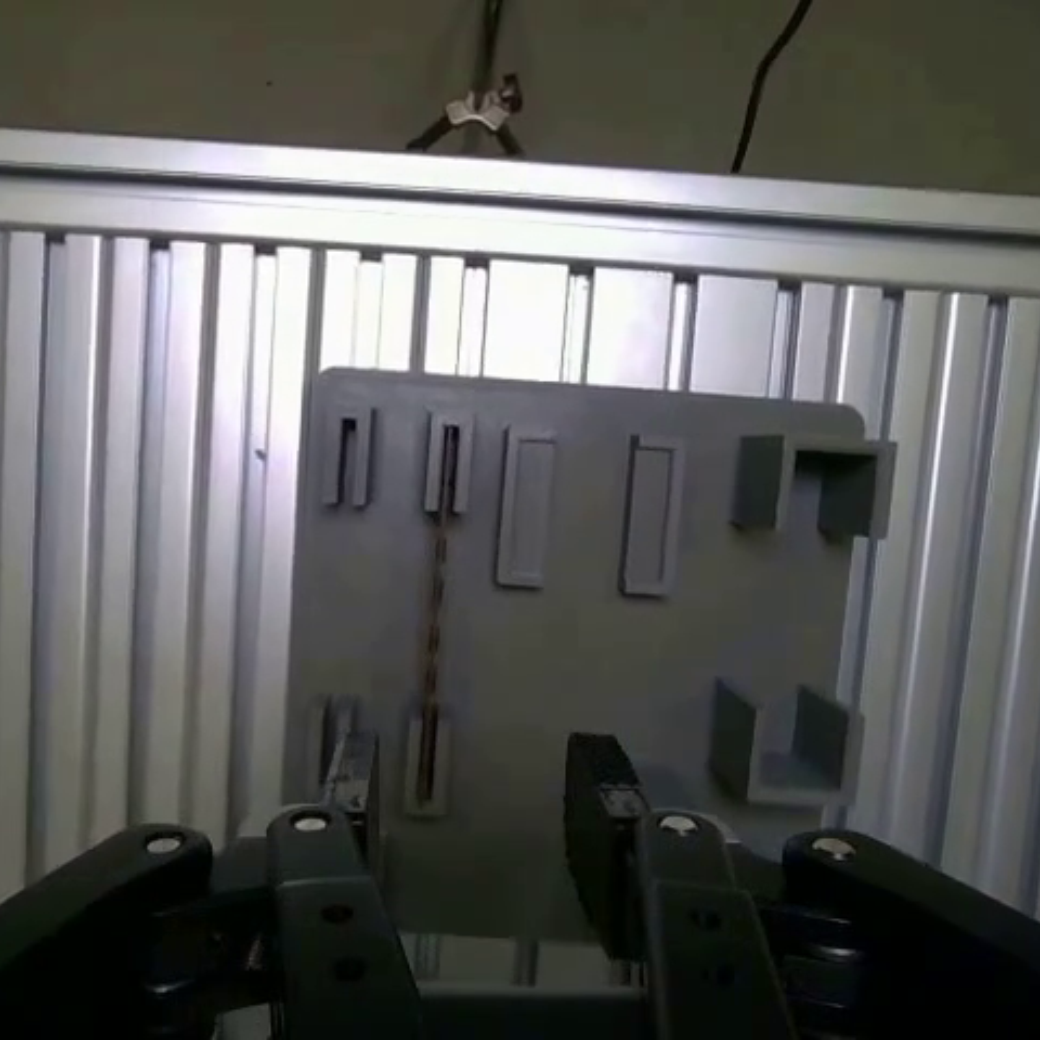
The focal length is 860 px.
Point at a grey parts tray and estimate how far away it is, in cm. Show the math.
Pixel: (648, 547)
Opposite edges: (294, 645), (834, 680)
Span in pixels = √((834 − 294)² + (680 − 645)²) = 541 px
True span ≈ 20.6 cm
Depth = focal length × true span / span in pixels = 860 × 20.6 / 541 = 32.7 cm
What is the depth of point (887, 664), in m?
0.330
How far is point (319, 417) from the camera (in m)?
0.312
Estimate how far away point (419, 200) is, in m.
0.318
